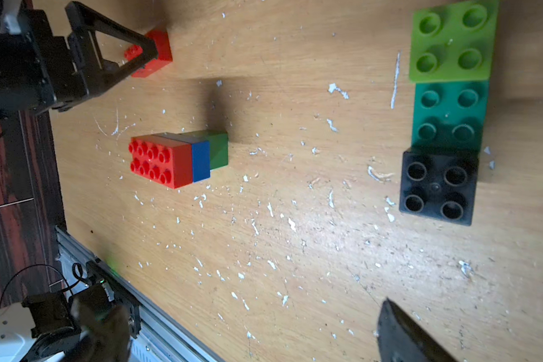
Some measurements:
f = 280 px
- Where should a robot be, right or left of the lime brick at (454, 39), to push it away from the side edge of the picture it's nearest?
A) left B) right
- B
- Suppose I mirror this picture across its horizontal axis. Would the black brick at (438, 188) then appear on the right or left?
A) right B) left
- A
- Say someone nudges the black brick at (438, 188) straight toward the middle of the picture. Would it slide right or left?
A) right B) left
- B
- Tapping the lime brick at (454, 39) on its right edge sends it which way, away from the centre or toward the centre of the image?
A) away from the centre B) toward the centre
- B
